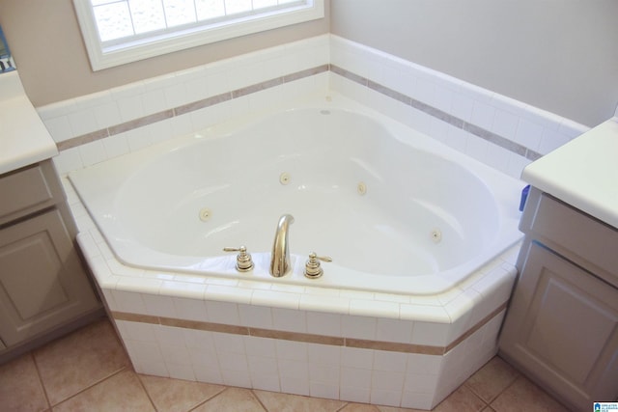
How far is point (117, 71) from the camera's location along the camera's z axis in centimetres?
218

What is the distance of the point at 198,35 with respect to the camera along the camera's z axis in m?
2.31

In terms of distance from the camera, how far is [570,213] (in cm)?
145

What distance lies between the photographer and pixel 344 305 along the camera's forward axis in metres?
1.58

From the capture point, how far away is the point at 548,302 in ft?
5.35

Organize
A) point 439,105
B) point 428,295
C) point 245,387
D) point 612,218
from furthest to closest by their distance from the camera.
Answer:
point 439,105, point 245,387, point 428,295, point 612,218

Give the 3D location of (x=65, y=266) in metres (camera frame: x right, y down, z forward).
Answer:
(-0.94, 0.23, 1.92)

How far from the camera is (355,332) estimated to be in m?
1.62

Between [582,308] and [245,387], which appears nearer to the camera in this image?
[582,308]

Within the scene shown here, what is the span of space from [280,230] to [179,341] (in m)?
0.60

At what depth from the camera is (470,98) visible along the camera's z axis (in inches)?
84.0

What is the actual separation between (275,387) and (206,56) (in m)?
1.53

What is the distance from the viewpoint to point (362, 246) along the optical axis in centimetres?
243

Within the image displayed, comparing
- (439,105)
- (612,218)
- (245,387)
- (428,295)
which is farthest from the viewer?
(439,105)

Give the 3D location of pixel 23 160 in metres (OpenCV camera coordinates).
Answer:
(-0.93, -0.15, 1.63)

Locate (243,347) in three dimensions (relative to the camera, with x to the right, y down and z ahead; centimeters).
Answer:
(-23, 50, 177)

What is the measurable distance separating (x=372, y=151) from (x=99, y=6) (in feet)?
4.68

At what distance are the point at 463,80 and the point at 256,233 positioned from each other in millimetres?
1215

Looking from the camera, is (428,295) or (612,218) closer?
(612,218)

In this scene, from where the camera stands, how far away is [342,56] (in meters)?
2.69

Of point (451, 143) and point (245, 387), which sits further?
point (451, 143)

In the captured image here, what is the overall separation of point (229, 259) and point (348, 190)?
1128mm

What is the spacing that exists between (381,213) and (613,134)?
1.15 meters
